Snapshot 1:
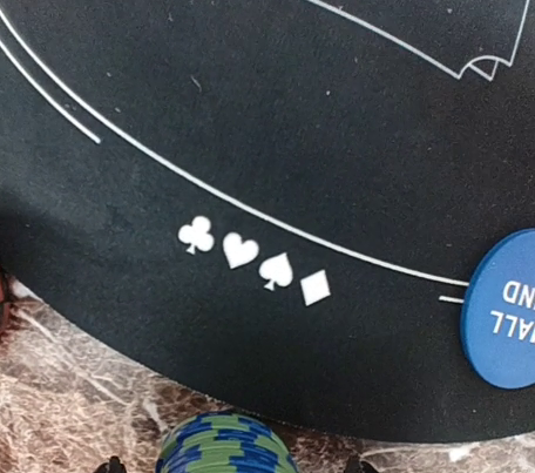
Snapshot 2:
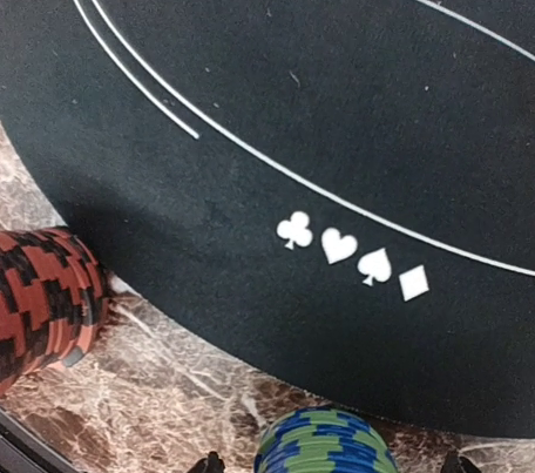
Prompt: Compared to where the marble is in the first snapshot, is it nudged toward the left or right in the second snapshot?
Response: Right.

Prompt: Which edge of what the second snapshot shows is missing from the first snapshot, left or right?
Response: Left.

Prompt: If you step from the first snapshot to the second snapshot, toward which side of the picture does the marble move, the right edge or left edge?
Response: Right edge.

